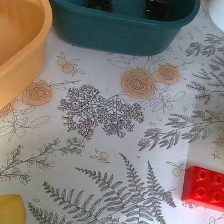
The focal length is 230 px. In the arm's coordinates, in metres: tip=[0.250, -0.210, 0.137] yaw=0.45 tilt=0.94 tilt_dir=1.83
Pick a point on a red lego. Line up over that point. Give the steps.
Red lego: pixel (219, 191)
Spot straight below the gripper: (104, 221)
Error right in the picture ~ 0.101 m
Error up in the picture ~ 0.025 m
Picture right, in the arm's axes = (cos(yaw), sin(yaw)) = (cos(0.45), sin(0.45)) = (0.900, 0.435)
Picture up, in the arm's axes = (-sin(yaw), cos(yaw)) = (-0.435, 0.900)
Move = error right * picture right + error up * picture up = 0.101 * (0.900, 0.435) + 0.025 * (-0.435, 0.900) = (0.080, 0.066) m
Goal = tip + move = (0.250, -0.210) + (0.080, 0.066) = (0.330, -0.144) m
Distance to move = sqrt(0.080**2 + 0.066**2) = 0.104 m
Lined up before the move (within 0.02 m)? 0.104 >= 0.02, so no
